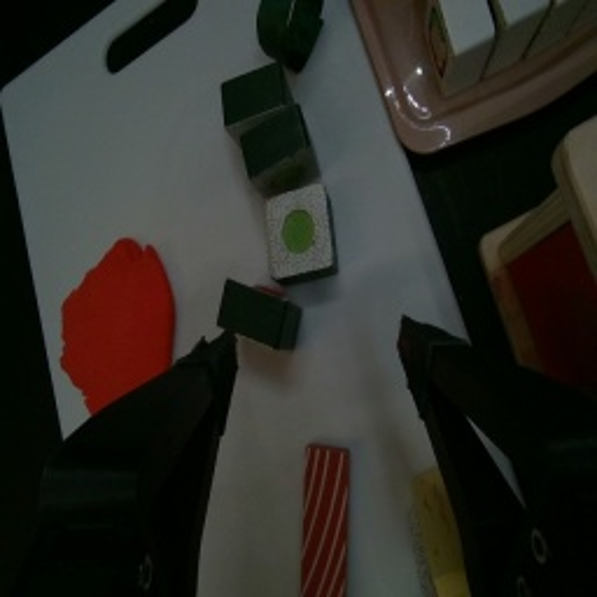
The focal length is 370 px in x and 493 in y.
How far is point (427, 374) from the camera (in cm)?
12.1
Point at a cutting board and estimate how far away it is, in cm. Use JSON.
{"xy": [141, 141], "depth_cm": 26.6}
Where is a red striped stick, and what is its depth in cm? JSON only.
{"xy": [325, 509], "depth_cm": 20.4}
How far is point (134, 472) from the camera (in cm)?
7.1
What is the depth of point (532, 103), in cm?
20.1
